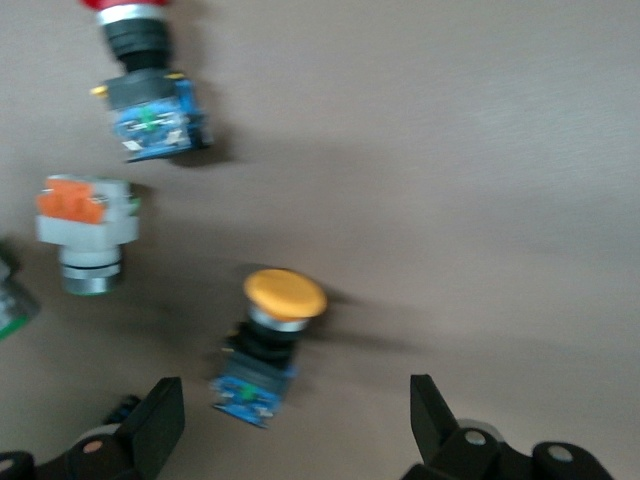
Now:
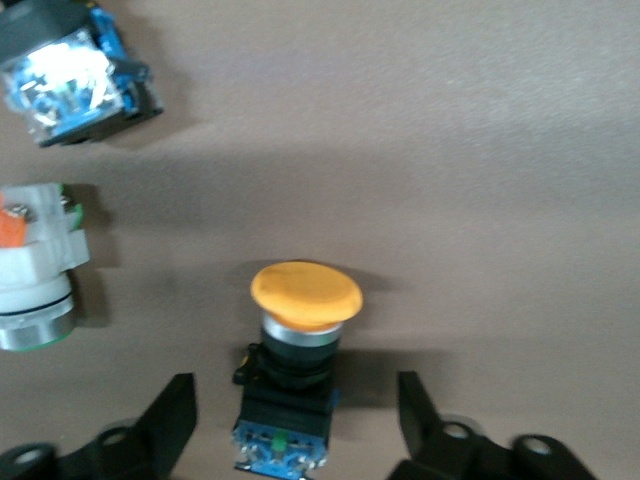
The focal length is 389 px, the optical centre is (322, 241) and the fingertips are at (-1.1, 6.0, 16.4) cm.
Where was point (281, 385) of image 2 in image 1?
[256, 354]
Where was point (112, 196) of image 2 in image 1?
[163, 197]
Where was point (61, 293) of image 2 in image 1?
[114, 259]
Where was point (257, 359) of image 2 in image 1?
[241, 333]
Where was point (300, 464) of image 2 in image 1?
[261, 412]
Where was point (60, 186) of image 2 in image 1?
[129, 184]
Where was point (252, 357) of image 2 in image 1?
[237, 331]
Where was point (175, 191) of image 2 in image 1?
[208, 203]
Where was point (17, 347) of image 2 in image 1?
[75, 292]
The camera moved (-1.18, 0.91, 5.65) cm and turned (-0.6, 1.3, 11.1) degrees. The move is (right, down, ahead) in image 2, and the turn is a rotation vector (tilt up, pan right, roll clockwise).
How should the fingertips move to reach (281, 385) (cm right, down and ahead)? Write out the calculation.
Same point in image 1: (256, 354)
Lens distortion: small
With the camera's turn undone = (256, 354) rotated by (0.6, -1.3, -11.1) degrees = (270, 361)
Disparity in y = 361 − 385 = -24 px
Pixels from centre = 361 − 241 = 120 px
Depth = (focal length × move down − pixels from centre × move ahead) ÷ disparity = (389 × 0.91 − 120 × 5.65) ÷ (-24) = (353.99 − 678) ÷ (-24) = -324.01 ÷ (-24) = 13.5 cm
Right of the camera = (x − centre x) × depth ÷ focal length = (281 − 322) × 13.5 ÷ 389 = -1.4 cm
Down from the camera = (y − centre y) × depth ÷ focal length = (385 − 241) × 13.5 ÷ 389 = 5.0 cm
Offset = (right, down, depth) − fingertips = (-1.4, 5.0, 13.5) − (-1.1, 6.0, 16.4) = (-0.3, -1.0, -2.9) cm
Would the fingertips close on that exact spot? maybe
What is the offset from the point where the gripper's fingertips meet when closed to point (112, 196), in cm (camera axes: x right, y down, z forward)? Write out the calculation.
Same point in image 1: (163, 197)
Lens distortion: small
With the camera's turn undone = (163, 197) rotated by (0.6, -1.3, -11.1) degrees = (147, 225)
Disparity in x = 147 − 112 = 35 px
Pixels from centre = 147 − 322 = -175 px
Depth = (focal length × move right − pixels from centre × move ahead) ÷ disparity = (389 × (-1.18) − (-175) × 5.65) ÷ 35 = (-459.02 − (-988.75)) ÷ 35 = 529.73 ÷ 35 = 15.1 cm
Right of the camera = (x − centre x) × depth ÷ focal length = (112 − 322) × 15.1 ÷ 389 = -8.2 cm
Down from the camera = (y − centre y) × depth ÷ focal length = (196 − 241) × 15.1 ÷ 389 = -1.7 cm
Offset = (right, down, depth) − fingertips = (-8.2, -1.7, 15.1) − (-1.1, 6.0, 16.4) = (-7.1, -7.7, -1.3) cm
Would the fingertips close on that exact spot? no
